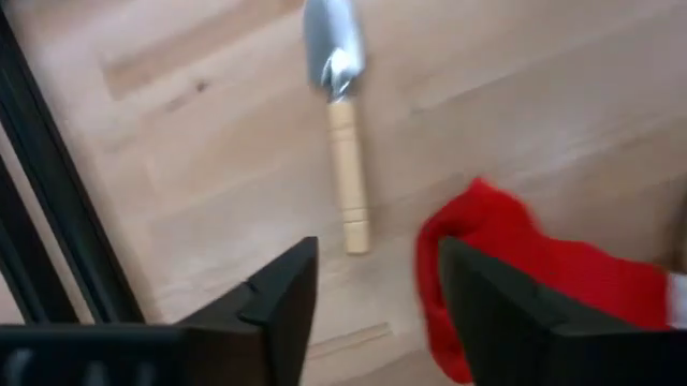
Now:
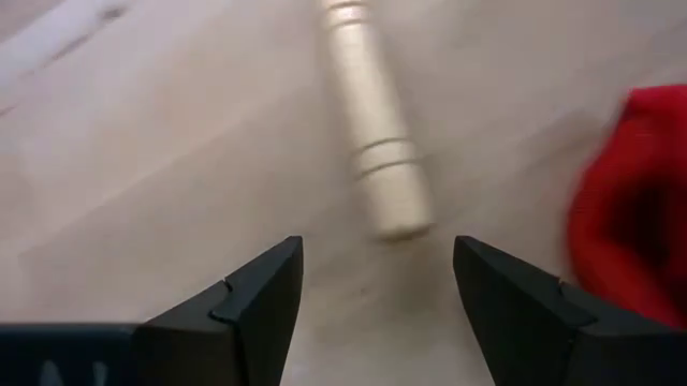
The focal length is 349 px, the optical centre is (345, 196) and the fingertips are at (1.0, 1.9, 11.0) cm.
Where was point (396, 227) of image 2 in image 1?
[354, 252]
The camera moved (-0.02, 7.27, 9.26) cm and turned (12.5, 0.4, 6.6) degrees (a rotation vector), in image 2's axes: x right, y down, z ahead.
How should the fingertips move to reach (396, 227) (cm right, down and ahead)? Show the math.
In image 1: (354, 252)
Lens distortion: small
Without the rotation = (354, 252) rotated by (-12.5, -0.4, -6.6) degrees = (363, 333)
Disparity in y = 333 - 227 = 106 px
Pixels from centre = 333 - 196 = 137 px
Depth = (focal length · move down - pixels from centre · move ahead) / disparity = (349 · 7.27 - 137 · 9.26) / 106 = (2537.23 - 1268.62) / 106 = 1268.61 / 106 = 12.0 cm
Right of the camera = (x - centre x) · depth / focal length = (396 - 345) · 12.0 / 349 = 1.8 cm
Down from the camera = (y - centre y) · depth / focal length = (227 - 196) · 12.0 / 349 = 1.1 cm
From the fingertips = (right, down, depth) - fingertips = (1.8, 1.1, 12.0) - (1.0, 1.9, 11.0) = (0.8, -0.8, 1.0) cm
Between the fingers? maybe
